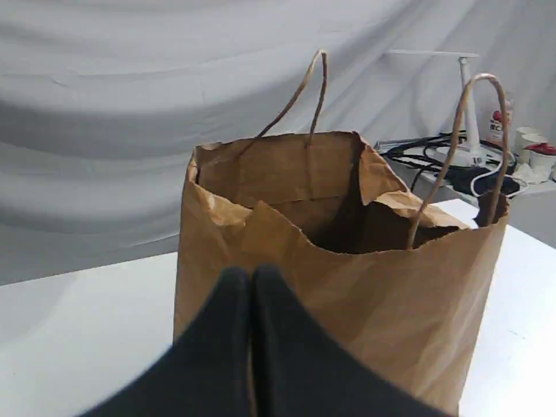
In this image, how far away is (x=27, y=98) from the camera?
113.7 cm

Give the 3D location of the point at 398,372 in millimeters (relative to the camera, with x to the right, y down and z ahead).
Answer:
(75, 103, 344)

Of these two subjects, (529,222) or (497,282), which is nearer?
(497,282)

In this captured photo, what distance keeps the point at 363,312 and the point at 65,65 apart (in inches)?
42.03

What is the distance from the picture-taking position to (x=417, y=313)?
1.076 feet

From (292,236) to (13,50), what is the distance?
1.029 meters

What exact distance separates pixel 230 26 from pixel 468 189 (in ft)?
2.661

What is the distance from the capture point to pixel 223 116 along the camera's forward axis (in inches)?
55.59

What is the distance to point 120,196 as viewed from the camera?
1.370 meters

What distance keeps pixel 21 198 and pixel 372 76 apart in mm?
1104

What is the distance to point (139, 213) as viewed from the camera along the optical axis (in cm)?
142.7

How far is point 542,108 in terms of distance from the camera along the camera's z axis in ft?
7.315

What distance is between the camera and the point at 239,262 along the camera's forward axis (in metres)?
0.342

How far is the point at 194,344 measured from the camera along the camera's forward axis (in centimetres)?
8.3

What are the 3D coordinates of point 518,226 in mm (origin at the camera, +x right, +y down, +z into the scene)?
(707, 51, 1610)

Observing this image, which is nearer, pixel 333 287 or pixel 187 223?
pixel 333 287

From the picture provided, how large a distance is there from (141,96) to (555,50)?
167.1 cm

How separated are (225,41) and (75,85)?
392mm

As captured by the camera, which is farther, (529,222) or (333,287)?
(529,222)

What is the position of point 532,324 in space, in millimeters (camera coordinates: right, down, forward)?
(315, 142, 686)

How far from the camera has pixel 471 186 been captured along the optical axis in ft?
4.977

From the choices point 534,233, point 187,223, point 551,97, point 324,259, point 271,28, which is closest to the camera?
point 324,259

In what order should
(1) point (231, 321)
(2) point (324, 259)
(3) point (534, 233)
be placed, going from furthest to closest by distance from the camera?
(3) point (534, 233) > (2) point (324, 259) > (1) point (231, 321)
